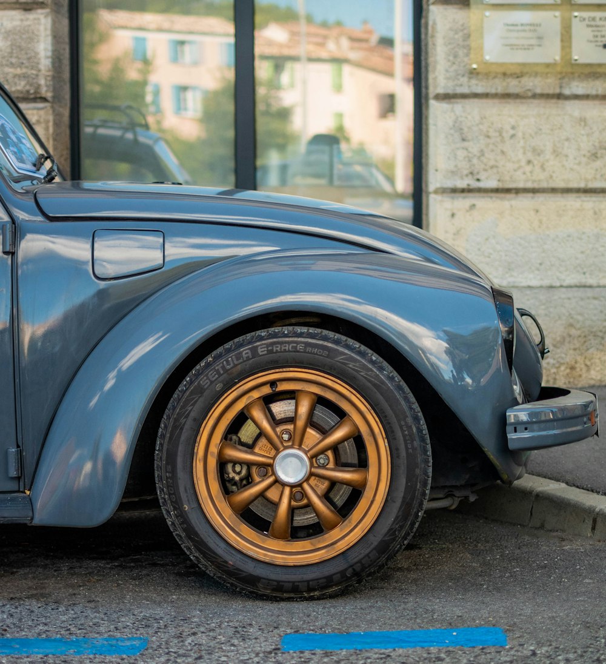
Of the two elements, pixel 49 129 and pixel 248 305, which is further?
pixel 49 129

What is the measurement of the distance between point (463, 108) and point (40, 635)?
4.47 metres

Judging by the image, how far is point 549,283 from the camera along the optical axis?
5758 mm

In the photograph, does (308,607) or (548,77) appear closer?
(308,607)

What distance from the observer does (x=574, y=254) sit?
19.0 ft

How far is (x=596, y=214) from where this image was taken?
19.0 feet

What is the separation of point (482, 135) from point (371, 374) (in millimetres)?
3710

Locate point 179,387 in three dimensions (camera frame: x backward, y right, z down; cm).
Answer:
(-250, -35, 16)

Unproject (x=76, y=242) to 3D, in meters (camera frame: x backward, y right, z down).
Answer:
(-2.56, -0.65, -0.26)

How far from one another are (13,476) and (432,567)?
1.35 meters

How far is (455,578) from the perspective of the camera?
109 inches

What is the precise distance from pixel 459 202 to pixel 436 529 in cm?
291

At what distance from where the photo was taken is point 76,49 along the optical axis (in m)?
6.34

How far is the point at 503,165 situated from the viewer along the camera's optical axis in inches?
227

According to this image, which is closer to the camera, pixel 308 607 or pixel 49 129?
pixel 308 607

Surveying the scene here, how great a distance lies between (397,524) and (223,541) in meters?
0.49

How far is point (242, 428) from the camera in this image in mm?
2594

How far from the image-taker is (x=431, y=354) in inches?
97.5

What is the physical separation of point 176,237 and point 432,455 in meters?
1.02

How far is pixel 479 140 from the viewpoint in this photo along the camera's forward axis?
18.9ft

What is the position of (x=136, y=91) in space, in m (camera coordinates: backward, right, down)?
(-6.51, -1.22, -1.77)
